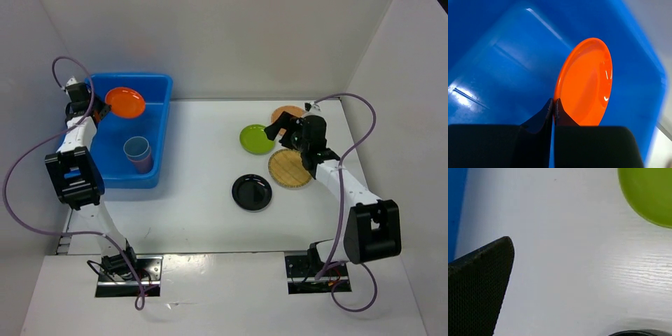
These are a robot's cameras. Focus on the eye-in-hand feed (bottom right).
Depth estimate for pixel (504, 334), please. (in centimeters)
47.5 cm
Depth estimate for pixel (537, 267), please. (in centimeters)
44.3 cm
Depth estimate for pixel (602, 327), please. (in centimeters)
36.6 cm
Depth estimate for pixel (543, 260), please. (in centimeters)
43.7 cm
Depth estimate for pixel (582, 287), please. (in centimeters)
39.0 cm
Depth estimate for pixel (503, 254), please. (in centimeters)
14.5 cm
